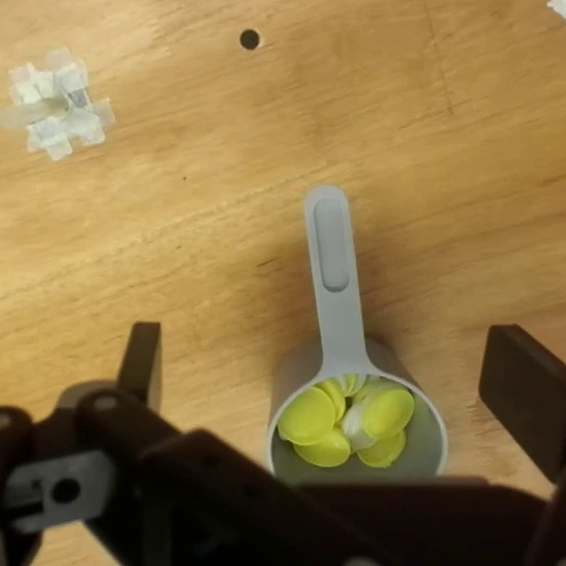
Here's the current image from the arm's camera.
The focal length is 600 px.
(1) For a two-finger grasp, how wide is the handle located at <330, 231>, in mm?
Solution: 19 mm
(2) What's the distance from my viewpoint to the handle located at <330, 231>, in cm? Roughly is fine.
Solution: 26 cm
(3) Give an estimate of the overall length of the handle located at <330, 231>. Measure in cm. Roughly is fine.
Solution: 9 cm
